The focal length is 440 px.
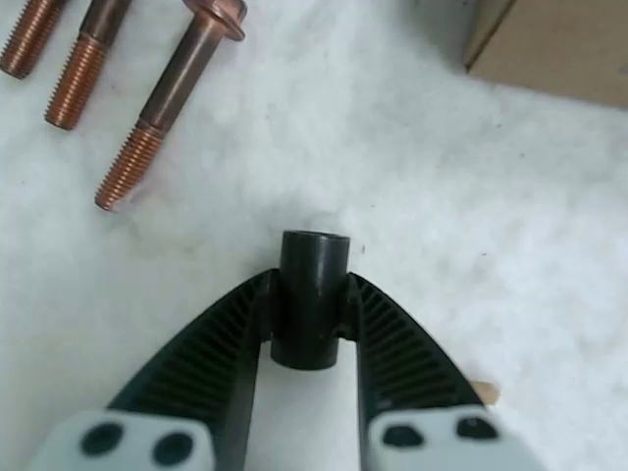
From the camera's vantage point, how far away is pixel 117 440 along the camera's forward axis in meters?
0.072

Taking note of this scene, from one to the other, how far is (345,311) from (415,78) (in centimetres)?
7.1

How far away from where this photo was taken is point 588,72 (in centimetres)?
11.2

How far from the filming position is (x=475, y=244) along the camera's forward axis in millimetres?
126

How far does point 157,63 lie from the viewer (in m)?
0.137

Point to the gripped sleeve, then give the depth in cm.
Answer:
[312,293], 11.8 cm

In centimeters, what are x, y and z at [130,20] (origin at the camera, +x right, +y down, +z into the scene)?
(-6.0, -6.7, 13.9)

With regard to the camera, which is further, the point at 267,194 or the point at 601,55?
the point at 267,194

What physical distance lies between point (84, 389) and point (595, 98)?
0.553ft

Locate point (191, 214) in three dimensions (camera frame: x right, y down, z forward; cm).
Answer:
(-4.0, -0.6, 13.3)

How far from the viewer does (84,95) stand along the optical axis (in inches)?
5.32

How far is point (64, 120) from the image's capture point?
0.133 meters

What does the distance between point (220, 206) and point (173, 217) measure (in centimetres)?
1.5

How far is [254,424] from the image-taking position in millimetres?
127

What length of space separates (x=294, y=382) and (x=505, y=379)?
0.193 feet

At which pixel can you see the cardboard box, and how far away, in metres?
(549, 44), 0.106 metres

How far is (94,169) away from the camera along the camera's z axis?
13.6 centimetres

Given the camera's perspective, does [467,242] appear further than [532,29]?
Yes
